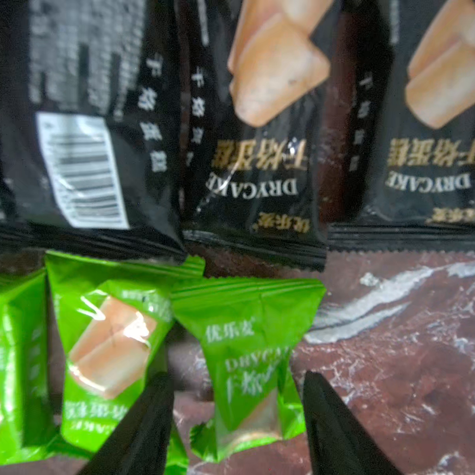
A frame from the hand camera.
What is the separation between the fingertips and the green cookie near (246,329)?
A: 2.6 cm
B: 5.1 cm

A

